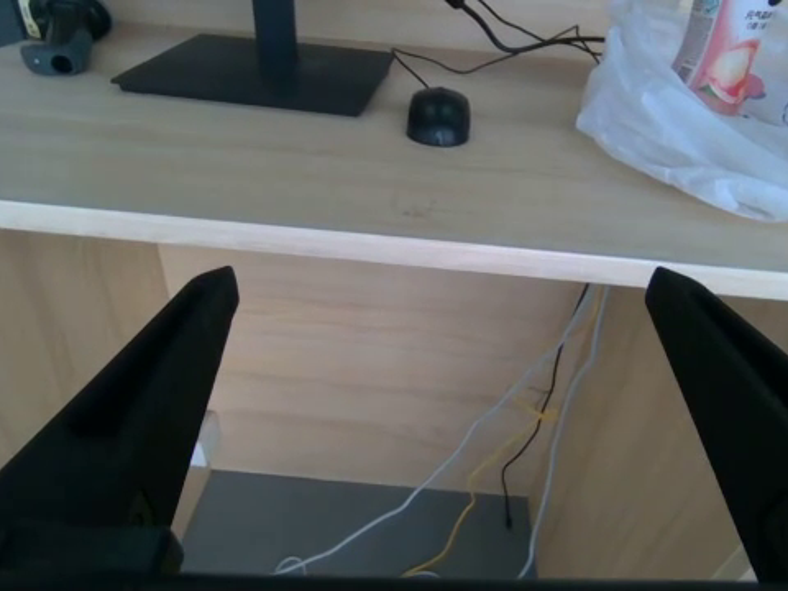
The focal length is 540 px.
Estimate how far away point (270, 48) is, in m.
0.508
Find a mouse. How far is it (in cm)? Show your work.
Pixel: (437, 115)
Opposite edges: (409, 117), (470, 117)
Apparent size = 470 - 409 = 61 px
True size ≈ 4.7 cm
Distance = focal length * true size / apparent size = 540 * 4.7 / 61 = 41.6 cm
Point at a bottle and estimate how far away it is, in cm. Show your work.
Pixel: (714, 58)
Opposite edges: (685, 34), (754, 58)
Apparent size = sqrt((754 - 685)^2 + (58 - 34)^2) = 73 px
True size ≈ 5.5 cm
Distance = focal length * true size / apparent size = 540 * 5.5 / 73 = 40.7 cm
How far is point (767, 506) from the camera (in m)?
0.087
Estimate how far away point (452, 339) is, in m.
0.932
